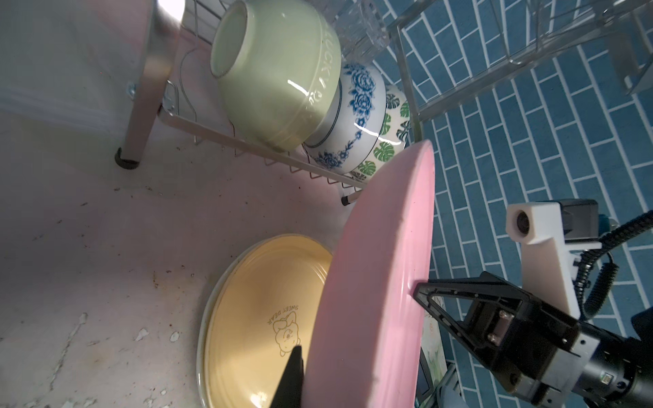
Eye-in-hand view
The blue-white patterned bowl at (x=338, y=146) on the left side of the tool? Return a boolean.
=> False
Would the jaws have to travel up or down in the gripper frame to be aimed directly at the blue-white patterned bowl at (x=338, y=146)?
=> Move up.
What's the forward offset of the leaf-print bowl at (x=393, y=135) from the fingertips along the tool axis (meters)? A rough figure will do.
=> Around 0.23 meters to go.
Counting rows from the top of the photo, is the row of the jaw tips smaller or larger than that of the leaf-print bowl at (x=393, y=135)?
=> The row number is larger for the jaw tips.
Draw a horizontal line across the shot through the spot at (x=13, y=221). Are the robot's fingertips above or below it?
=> In the shot, the robot's fingertips are below the spot at (x=13, y=221).
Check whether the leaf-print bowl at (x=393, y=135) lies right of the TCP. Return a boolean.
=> True
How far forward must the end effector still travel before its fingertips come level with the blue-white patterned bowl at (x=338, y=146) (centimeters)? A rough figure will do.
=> 19 centimeters.
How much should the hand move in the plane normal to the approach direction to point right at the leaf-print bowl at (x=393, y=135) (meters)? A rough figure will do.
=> It's 0.09 meters right and 0.05 meters up.
